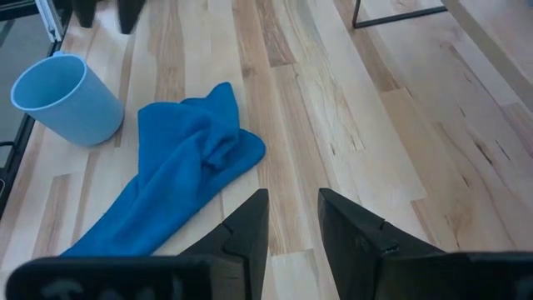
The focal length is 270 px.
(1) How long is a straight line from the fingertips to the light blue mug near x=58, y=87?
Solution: 385 millimetres from the fingertips.
